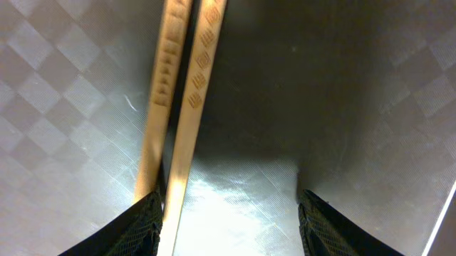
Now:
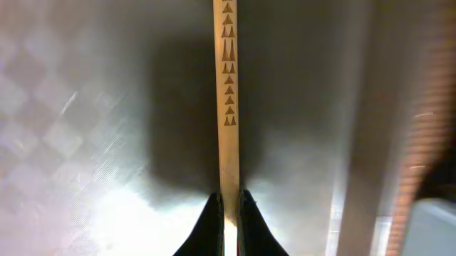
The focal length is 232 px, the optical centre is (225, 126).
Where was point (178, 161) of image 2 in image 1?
[291, 135]
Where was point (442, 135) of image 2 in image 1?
out of view
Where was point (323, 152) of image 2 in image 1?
[450, 141]
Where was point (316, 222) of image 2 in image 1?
[422, 216]
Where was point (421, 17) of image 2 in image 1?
out of view
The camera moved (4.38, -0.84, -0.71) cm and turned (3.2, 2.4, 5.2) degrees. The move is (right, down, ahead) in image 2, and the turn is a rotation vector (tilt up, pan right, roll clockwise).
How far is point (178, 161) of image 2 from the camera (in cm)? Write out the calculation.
Match in image 1: (291, 135)
Lens distortion: small
Corrected for the turn = (291, 135) rotated by (-3.2, -2.4, -5.2) degrees = (282, 142)
Parallax in x = 282 − 178 = 104 px
Pixels from centre = 282 − 225 = 57 px
Depth = (focal length × move right − pixels from centre × move ahead) ÷ parallax = (232 × 4.38 − 57 × (-0.71)) ÷ 104 = (1016.16 − (-40.47)) ÷ 104 = 1056.63 ÷ 104 = 10.2 cm
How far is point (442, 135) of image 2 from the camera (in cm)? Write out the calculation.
Match in image 1: out of view, so can't triangulate
Estimated depth ≈ 10.4 cm
